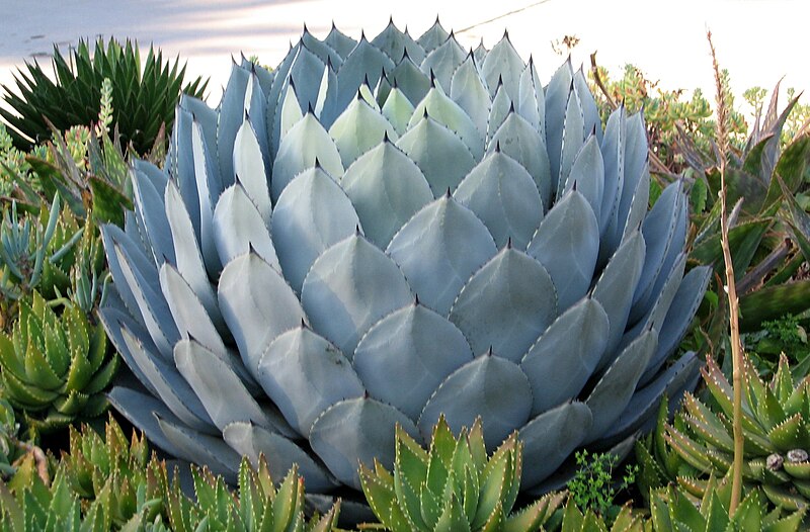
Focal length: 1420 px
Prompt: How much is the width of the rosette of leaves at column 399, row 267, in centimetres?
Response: 69.6 centimetres

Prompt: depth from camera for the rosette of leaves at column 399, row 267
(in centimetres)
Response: 162.4 centimetres

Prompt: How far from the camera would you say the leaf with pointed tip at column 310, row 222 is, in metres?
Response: 1.648 metres

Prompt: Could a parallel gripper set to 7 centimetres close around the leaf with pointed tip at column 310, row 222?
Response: no

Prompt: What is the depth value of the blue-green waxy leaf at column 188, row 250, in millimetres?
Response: 1720 millimetres

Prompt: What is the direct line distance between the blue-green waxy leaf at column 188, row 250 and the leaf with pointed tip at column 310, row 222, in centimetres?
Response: 17.1 centimetres

